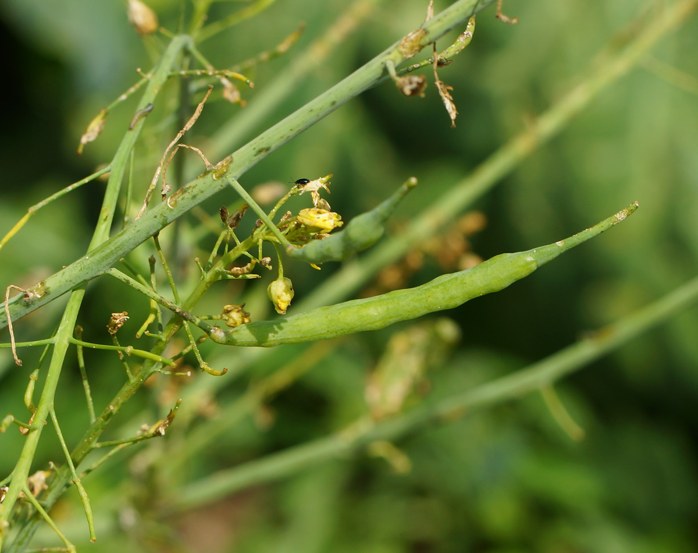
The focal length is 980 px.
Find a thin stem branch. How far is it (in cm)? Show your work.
Pixel: (75, 478)
Edges: (52, 407), (96, 539)
Apparent size = sqrt((96 - 52)^2 + (539 - 407)^2) = 139 px
Actual size ≈ 2.0 cm
Depth = focal length * actual size / apparent size = 980 * 2.0 / 139 = 14.1 cm
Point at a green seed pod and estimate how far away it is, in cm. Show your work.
Pixel: (405, 300)
Edges: (217, 341), (636, 205)
Apparent size = sqrt((636 - 217)^2 + (341 - 205)^2) = 441 px
Actual size ≈ 6.3 cm
Depth = focal length * actual size / apparent size = 980 * 6.3 / 441 = 14.0 cm
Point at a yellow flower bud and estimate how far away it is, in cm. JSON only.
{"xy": [320, 219], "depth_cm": 13.6}
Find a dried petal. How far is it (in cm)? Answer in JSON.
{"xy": [447, 100], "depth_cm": 13.4}
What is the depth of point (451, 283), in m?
0.14
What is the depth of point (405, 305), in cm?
14.0
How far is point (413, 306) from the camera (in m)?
0.14
